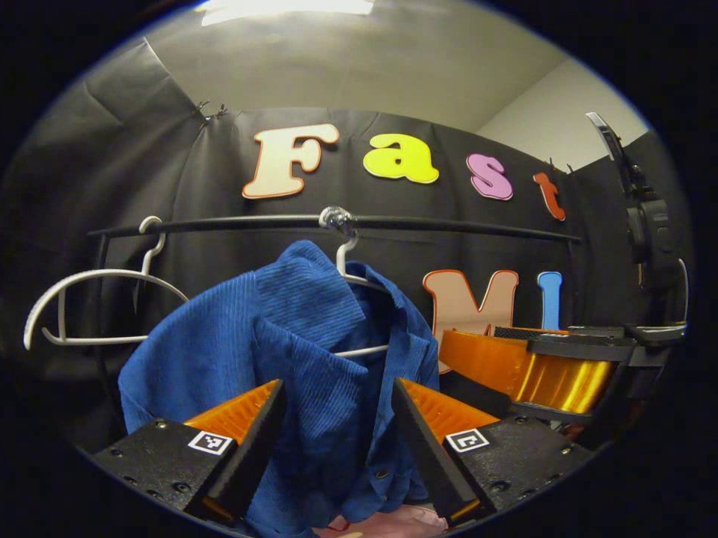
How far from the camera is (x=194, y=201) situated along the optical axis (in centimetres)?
52.2

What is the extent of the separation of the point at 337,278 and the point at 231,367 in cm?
11.8

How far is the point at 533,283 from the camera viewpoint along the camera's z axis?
573 millimetres

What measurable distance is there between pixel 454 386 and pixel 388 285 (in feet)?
1.440

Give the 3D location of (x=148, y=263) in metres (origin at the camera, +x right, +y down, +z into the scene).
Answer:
(-0.269, -0.010, 0.220)

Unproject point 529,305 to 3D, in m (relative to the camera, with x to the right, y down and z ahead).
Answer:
(0.495, 0.114, 0.555)

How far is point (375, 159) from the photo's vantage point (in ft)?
2.027

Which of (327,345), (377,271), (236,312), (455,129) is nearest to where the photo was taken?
(236,312)

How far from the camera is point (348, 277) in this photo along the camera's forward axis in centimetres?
25.0

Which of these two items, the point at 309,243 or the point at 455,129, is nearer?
the point at 309,243

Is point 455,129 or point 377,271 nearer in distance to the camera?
point 377,271

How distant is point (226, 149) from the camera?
0.586 meters

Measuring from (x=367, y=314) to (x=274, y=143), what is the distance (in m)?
0.638

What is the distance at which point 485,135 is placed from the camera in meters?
1.947

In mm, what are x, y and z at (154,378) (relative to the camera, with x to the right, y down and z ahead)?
(-133, 83, 98)

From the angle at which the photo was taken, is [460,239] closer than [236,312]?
No

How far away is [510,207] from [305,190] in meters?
0.630

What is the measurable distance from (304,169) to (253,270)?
32.5 cm

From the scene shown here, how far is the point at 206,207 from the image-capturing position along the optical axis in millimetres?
524

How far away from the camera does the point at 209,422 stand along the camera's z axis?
74 millimetres

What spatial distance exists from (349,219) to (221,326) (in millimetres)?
182

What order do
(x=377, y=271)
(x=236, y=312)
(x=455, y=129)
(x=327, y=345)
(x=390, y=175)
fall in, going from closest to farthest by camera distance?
(x=236, y=312) → (x=327, y=345) → (x=377, y=271) → (x=390, y=175) → (x=455, y=129)

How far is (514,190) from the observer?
2.209ft
